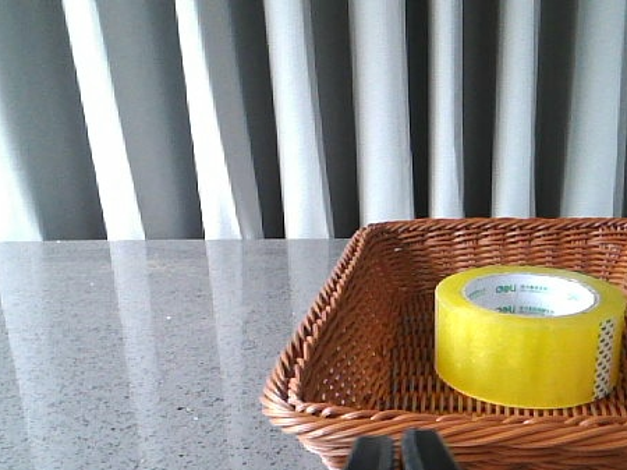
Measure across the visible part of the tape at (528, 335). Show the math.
Real span ~ 10.5 cm
Edge pixels: (434, 333), (620, 341)
Span in pixels = sqrt((620 - 434)**2 + (341 - 333)**2) = 186 px
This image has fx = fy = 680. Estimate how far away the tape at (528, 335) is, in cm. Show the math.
Distance from the camera = focal length * real span / span in pixels = 680 * 10.5 / 186 = 38.4 cm
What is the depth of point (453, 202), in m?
0.778
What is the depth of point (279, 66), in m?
0.735
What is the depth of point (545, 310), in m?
0.443
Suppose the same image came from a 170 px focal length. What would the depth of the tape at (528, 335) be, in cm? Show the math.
Distance from the camera = focal length * real span / span in pixels = 170 * 10.5 / 186 = 9.6 cm
